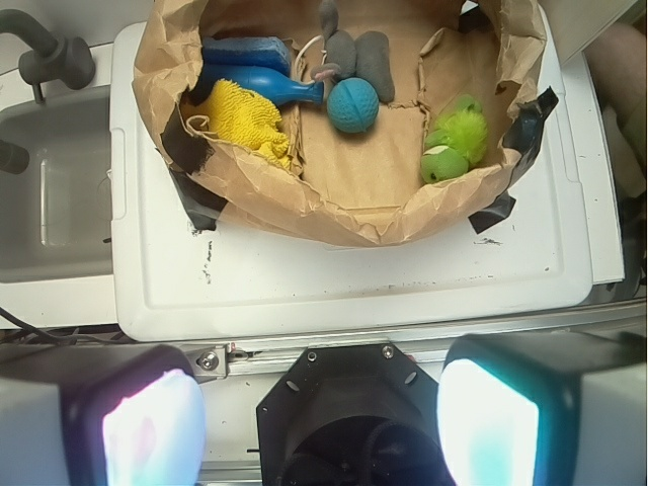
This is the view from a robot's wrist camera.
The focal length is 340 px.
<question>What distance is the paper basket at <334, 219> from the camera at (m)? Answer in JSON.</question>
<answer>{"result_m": 0.152}</answer>
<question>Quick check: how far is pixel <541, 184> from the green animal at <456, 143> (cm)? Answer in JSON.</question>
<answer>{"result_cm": 10.3}</answer>
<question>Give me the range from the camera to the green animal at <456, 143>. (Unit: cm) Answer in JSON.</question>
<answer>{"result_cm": 23.9}</answer>
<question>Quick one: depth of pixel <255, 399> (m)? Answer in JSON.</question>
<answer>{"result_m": 0.279}</answer>
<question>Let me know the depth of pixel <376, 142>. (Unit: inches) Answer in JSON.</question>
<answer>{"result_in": 11.0}</answer>
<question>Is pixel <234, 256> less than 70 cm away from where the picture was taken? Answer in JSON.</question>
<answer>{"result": true}</answer>
